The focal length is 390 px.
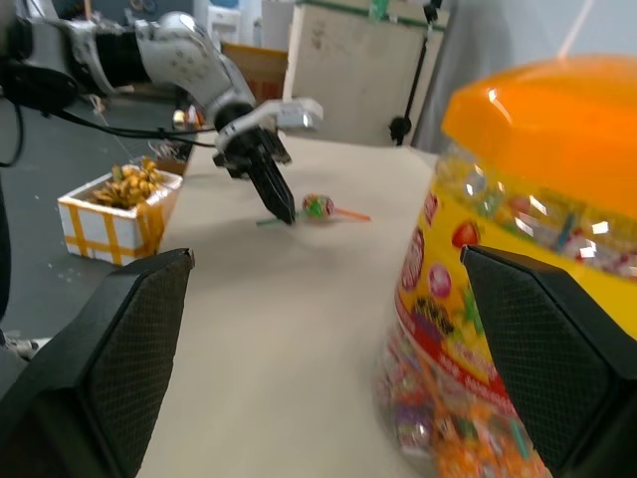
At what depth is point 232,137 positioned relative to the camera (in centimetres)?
39.6

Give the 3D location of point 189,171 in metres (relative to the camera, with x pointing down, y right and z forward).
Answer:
(-0.088, -0.169, 0.549)

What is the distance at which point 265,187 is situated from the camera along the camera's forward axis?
397 mm

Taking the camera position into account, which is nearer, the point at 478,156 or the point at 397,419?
the point at 478,156

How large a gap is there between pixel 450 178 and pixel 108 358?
0.152 metres

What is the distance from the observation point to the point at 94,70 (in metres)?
0.381

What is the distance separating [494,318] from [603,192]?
0.223 ft

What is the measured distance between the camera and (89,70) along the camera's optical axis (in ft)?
1.244

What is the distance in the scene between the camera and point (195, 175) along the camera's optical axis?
0.541 metres

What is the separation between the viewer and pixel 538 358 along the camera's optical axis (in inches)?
2.81

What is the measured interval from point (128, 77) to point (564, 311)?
1.442 feet

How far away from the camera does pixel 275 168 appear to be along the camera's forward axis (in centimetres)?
39.9

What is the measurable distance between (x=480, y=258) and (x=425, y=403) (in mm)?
144

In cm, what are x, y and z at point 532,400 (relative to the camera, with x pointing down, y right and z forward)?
(3.1, 4.2, 7.3)

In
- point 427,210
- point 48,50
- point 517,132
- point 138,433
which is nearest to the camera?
point 138,433

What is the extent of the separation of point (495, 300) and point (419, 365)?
0.127 metres

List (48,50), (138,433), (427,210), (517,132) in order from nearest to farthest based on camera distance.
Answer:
(138,433)
(517,132)
(427,210)
(48,50)

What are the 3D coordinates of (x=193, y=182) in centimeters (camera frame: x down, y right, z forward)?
(-6.9, -15.5, 52.3)

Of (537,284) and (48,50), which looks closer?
(537,284)

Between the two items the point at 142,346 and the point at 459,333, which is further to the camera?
the point at 459,333

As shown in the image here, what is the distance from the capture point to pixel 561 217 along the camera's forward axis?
134 millimetres

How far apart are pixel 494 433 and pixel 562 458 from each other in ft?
0.450

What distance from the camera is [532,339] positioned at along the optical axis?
0.073 meters
